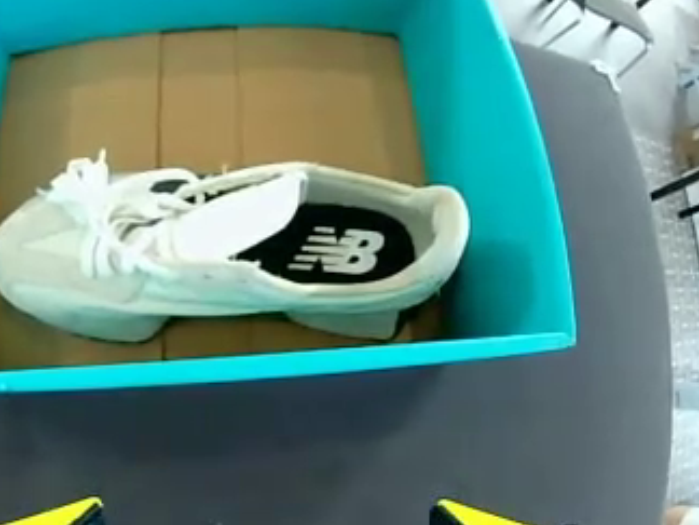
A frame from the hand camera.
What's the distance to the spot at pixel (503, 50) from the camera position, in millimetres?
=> 251 millimetres
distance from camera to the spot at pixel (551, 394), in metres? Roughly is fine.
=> 0.36 metres
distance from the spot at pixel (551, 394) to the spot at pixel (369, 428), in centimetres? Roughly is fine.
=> 17 centimetres
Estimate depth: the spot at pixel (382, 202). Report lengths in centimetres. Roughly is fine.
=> 27 centimetres
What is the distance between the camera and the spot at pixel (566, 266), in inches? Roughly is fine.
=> 9 inches
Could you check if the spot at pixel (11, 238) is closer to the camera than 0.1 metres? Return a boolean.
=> false
